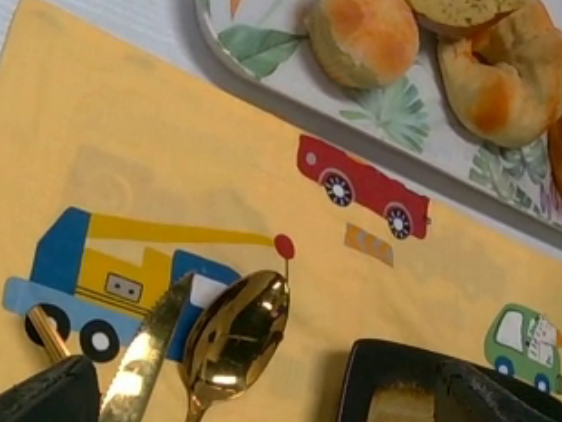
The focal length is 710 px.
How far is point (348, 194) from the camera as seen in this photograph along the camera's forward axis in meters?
0.409

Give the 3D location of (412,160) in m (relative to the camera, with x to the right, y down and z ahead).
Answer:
(0.082, -0.031, 0.449)

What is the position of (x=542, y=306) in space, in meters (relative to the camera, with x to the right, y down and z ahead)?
(0.185, 0.068, 0.494)

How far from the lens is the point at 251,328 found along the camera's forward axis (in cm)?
31.6

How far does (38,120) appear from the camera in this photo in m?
0.313

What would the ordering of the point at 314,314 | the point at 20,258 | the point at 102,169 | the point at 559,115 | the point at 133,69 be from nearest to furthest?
the point at 20,258, the point at 102,169, the point at 133,69, the point at 314,314, the point at 559,115

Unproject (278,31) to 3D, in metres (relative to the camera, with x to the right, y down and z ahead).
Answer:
(-0.001, -0.098, 0.405)

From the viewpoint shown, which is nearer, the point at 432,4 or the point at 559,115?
the point at 432,4

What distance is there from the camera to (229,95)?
37.8 cm

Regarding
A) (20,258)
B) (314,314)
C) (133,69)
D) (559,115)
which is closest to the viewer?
(20,258)

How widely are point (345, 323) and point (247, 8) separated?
0.178 m

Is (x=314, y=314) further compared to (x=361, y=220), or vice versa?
(x=361, y=220)

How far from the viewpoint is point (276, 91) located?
381 mm

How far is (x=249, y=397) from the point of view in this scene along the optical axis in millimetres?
336

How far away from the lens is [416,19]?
453mm

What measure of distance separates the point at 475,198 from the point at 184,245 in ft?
0.745

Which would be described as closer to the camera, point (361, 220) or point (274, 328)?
point (274, 328)

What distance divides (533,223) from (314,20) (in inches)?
8.92

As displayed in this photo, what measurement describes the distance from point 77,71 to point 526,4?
0.305 metres

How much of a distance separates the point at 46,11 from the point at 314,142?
153mm

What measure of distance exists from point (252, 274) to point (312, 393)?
7.7 centimetres

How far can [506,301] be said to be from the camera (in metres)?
0.471

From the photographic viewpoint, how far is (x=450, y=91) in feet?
1.535
